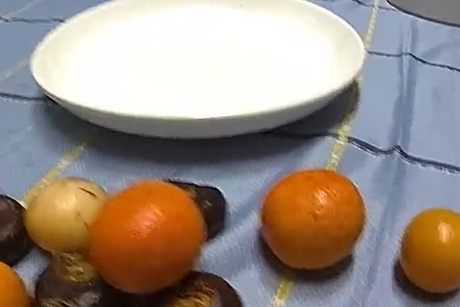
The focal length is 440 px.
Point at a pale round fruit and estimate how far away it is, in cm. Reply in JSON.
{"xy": [60, 213], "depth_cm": 19.3}
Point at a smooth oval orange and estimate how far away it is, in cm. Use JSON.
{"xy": [441, 246], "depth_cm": 15.3}
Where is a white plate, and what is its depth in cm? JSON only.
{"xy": [198, 61], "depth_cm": 34.8}
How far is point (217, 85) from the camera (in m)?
0.313
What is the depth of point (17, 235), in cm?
20.0
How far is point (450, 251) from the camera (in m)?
0.151
